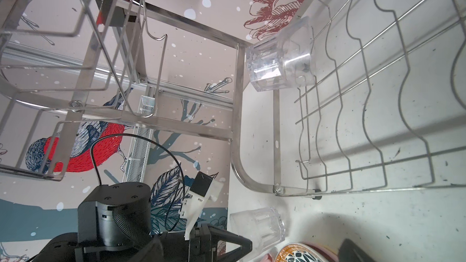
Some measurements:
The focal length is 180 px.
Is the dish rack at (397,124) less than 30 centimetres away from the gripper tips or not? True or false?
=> true
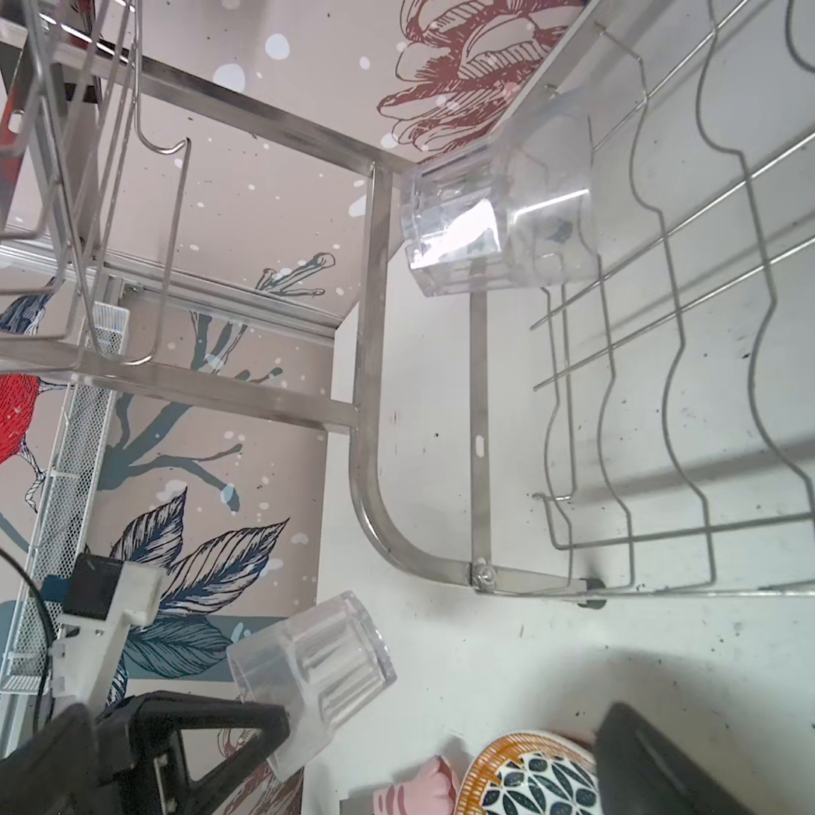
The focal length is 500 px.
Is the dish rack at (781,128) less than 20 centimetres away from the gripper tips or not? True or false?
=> false
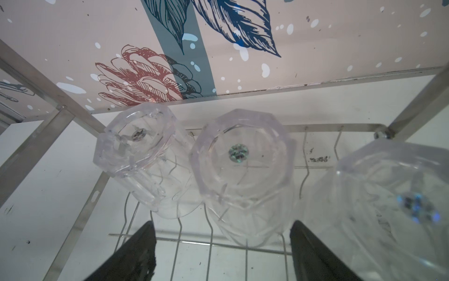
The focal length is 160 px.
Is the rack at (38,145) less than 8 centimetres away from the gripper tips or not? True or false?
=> false
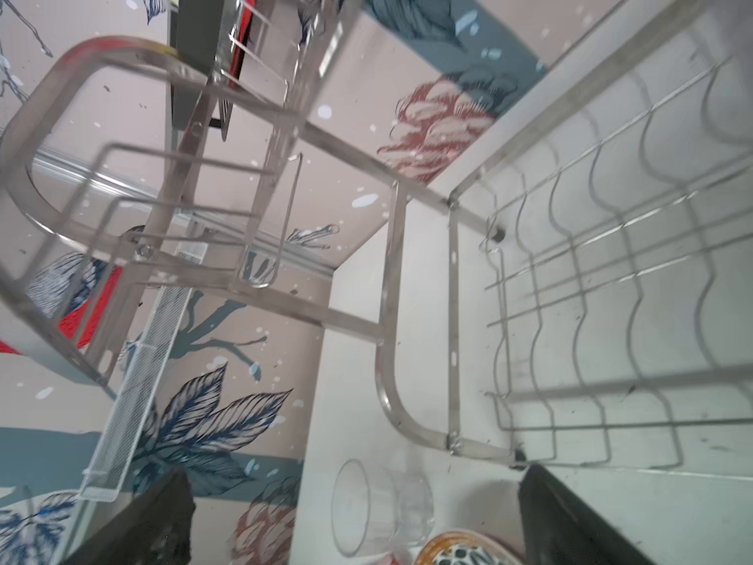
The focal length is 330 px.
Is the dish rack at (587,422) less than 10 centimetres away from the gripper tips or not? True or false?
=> false
